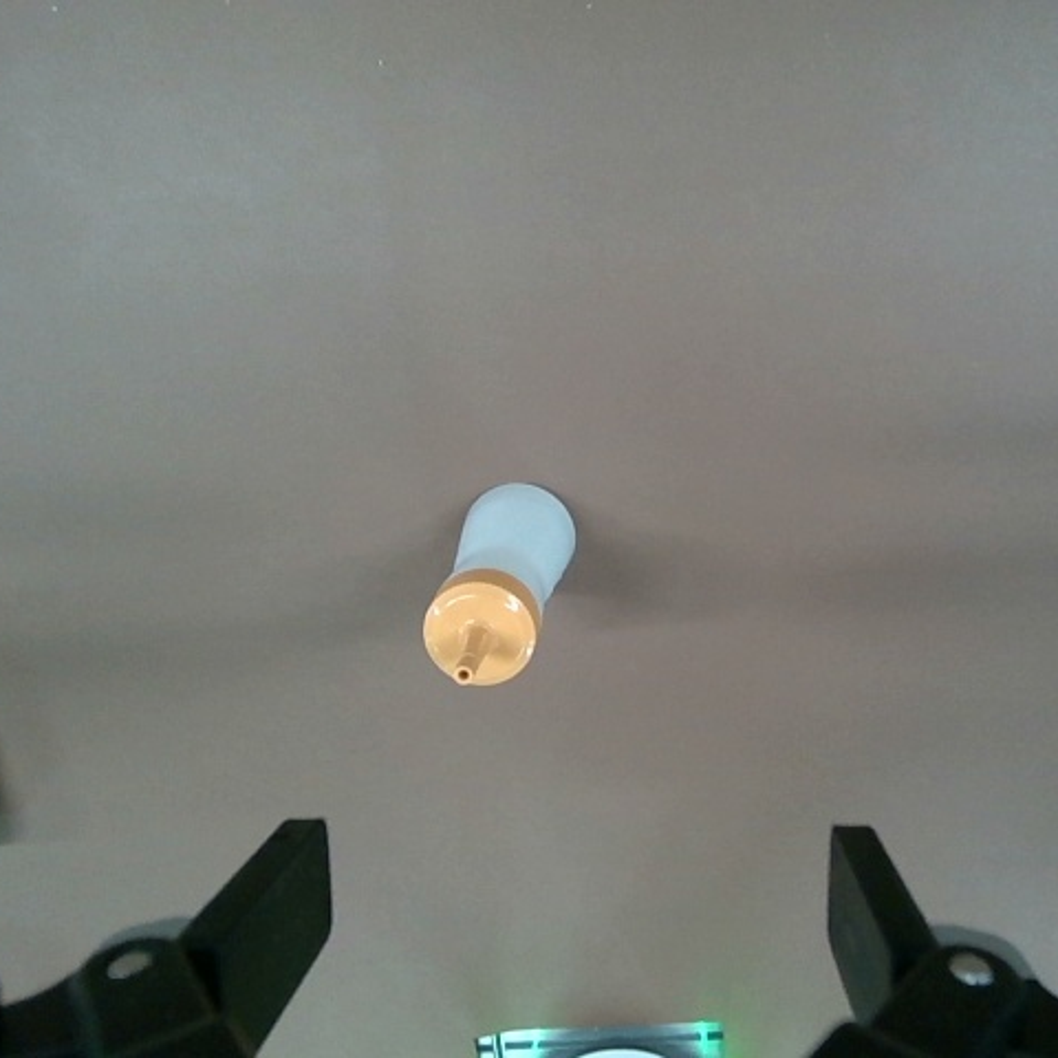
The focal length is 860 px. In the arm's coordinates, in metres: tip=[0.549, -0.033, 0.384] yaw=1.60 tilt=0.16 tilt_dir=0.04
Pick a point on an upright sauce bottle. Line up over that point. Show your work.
Upright sauce bottle: at (503, 591)
Going straight down, the gripper lands at: (617, 462)
Gap right in the picture ≈ -0.051 m
Gap up in the picture ≈ -0.030 m
Picture right, in the arm's axes = (cos(yaw), sin(yaw)) = (cos(1.60), sin(1.60)) = (-0.029, 1.000)
Picture up, in the arm's axes = (-sin(yaw), cos(yaw)) = (-1.000, -0.029)
Move = gap right × picture right + gap up × picture up = -0.051 × (-0.029, 1.000) + (-0.030) × (-1.000, -0.029) = (0.031, -0.050) m
Goal = tip + move = (0.549, -0.033) + (0.031, -0.050) = (0.580, -0.083) m
Length of the move = √(0.031² + (-0.050)²) = 0.059 m
Already lined up (within 0.02 m)? 0.059 ≥ 0.02, so no
